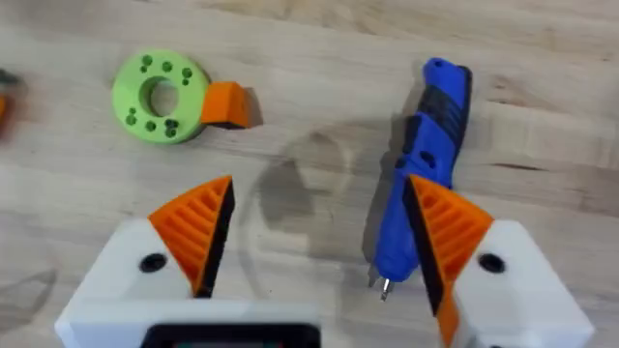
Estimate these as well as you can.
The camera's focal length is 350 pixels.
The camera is 34.6cm above the table.
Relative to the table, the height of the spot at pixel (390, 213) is 3.5cm.
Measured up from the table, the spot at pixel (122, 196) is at 0.0cm.
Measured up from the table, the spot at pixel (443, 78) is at 3.4cm.
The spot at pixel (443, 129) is 3.9cm above the table.
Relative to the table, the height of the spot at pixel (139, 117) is 2.2cm.
